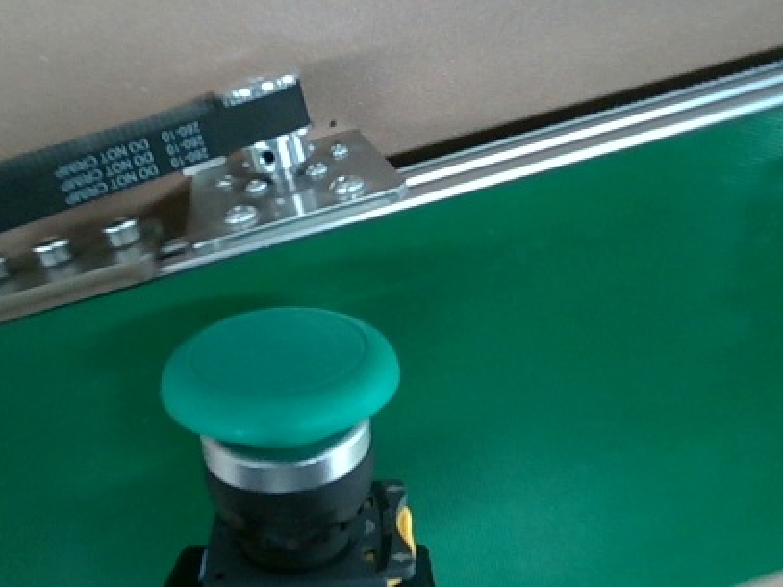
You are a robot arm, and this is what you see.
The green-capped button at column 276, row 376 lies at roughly 122 millimeters from the camera.
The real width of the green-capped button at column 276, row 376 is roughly 39 millimeters.
